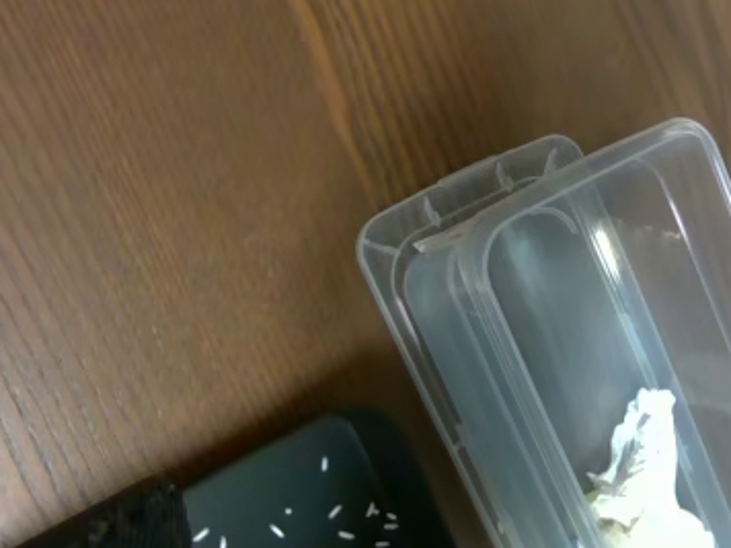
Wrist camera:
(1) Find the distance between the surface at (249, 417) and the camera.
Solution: around 30.6 cm
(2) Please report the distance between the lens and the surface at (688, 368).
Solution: around 35.0 cm
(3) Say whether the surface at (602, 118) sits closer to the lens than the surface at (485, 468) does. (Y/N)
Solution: N
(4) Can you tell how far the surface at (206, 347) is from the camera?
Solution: around 30.3 cm
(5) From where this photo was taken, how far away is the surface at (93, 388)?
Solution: around 28.9 cm
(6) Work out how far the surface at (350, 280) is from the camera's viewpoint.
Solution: around 32.5 cm
